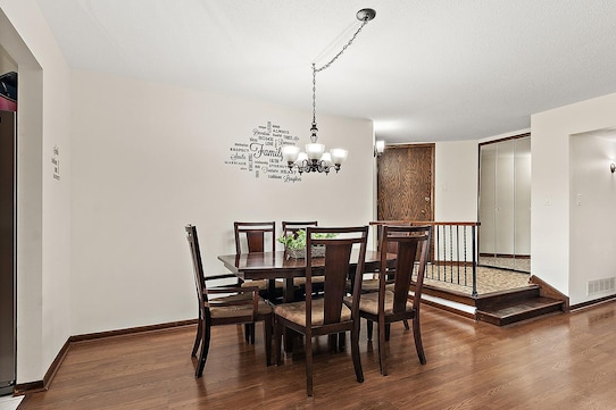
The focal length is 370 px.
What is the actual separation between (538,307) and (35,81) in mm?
5054

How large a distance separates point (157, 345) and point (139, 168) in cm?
166

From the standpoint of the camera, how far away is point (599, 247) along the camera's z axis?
4.54m

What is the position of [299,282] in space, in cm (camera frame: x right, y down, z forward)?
(-8, 78, 366)

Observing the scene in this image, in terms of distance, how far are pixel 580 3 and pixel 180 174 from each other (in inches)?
138

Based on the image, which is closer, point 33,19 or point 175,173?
point 33,19

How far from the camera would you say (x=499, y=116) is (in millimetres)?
4763

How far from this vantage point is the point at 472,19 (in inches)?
94.6

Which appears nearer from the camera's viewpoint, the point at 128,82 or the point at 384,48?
the point at 384,48

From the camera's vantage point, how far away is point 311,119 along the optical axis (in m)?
4.58

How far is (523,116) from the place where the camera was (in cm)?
474

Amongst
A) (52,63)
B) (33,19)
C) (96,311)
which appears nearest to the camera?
(33,19)

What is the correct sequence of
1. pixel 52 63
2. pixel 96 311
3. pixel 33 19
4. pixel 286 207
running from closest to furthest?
pixel 33 19 < pixel 52 63 < pixel 96 311 < pixel 286 207

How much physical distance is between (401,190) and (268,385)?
4.86 m

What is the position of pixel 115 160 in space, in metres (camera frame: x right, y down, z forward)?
(-1.80, -0.41, 3.55)

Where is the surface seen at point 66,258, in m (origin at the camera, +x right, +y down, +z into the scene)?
(-2.06, 0.46, 3.23)

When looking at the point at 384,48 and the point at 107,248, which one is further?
the point at 107,248

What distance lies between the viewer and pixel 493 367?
2.66 m

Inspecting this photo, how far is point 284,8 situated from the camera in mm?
2337

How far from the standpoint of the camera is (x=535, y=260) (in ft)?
15.1

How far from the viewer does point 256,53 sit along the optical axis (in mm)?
3018

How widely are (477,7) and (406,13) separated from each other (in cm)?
44

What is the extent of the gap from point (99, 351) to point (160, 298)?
2.33ft
